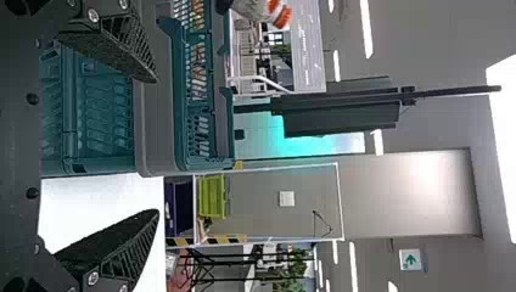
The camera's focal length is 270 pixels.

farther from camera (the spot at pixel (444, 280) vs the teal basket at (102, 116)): the spot at pixel (444, 280)
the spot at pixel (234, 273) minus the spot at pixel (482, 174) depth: 1.1 metres
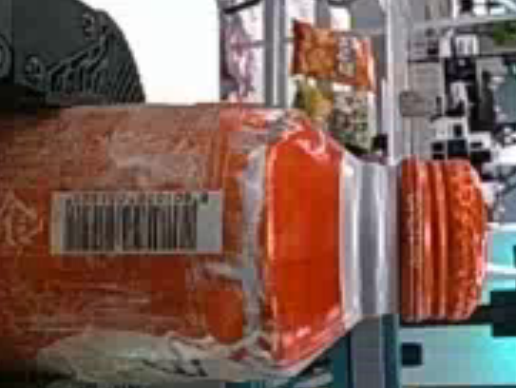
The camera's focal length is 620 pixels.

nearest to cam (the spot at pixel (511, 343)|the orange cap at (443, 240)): the orange cap at (443, 240)
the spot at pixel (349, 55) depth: 1.7 metres
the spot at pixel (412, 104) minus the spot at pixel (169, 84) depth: 0.8 metres
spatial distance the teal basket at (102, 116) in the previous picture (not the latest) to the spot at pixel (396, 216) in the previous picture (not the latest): 2.3 metres
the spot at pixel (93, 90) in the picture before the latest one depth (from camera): 0.3 metres
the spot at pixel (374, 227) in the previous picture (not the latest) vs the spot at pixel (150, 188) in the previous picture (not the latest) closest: the spot at pixel (150, 188) in the previous picture (not the latest)
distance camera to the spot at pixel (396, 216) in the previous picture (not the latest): 2.2 metres
